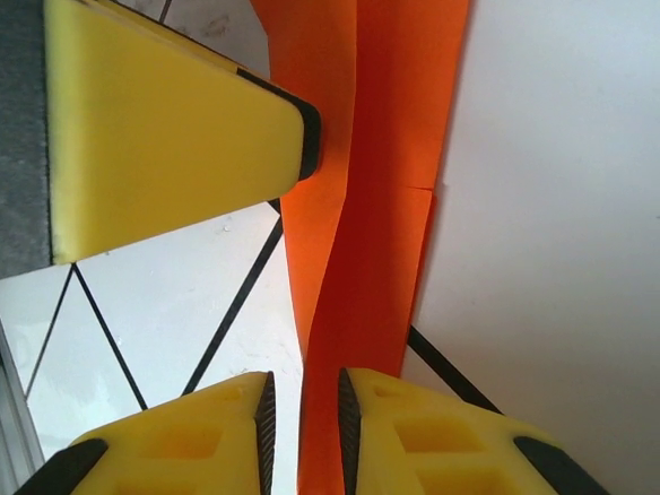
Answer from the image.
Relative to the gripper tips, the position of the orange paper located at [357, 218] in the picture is higher.
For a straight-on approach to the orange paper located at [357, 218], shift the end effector 0.012 meters to the right and 0.027 meters up.
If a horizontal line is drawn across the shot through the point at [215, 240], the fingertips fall below it.
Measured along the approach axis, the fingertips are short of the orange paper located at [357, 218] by 0.028 meters.
